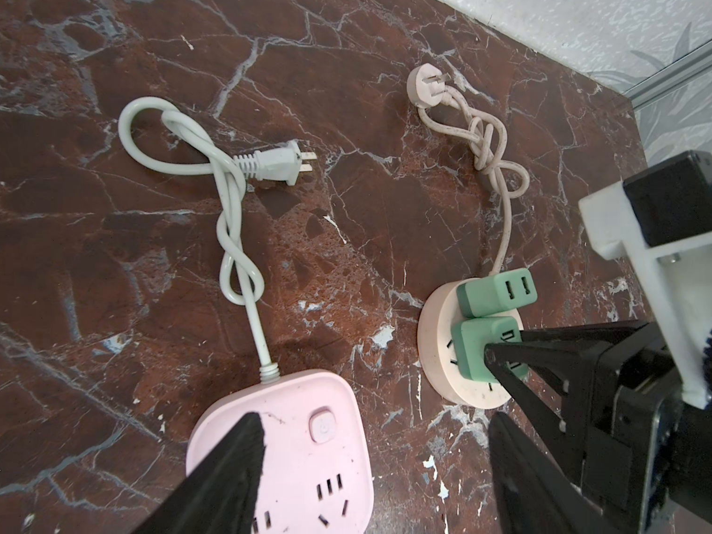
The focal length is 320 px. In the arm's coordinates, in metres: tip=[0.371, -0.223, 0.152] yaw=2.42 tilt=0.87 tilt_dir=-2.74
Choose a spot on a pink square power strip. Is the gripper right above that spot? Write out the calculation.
Pink square power strip: at (301, 458)
Spot straight below the gripper: (288, 395)
Offset right in the picture ≈ 0.011 m
Offset up in the picture ≈ -0.032 m
Picture right, in the arm's axes = (cos(yaw), sin(yaw)) = (cos(2.42), sin(2.42)) = (-0.751, 0.661)
Picture up, in the arm's axes = (-sin(yaw), cos(yaw)) = (-0.661, -0.751)
Move = offset right × picture right + offset up × picture up = 0.011 × (-0.751, 0.661) + (-0.032) × (-0.661, -0.751) = (0.013, 0.031) m
New position = tip + move = (0.371, -0.223) + (0.013, 0.031) = (0.384, -0.192) m
Distance to move = √(0.013² + 0.031²) = 0.034 m
Lined up (within 0.02 m)? 0.034 ≥ 0.02, so no
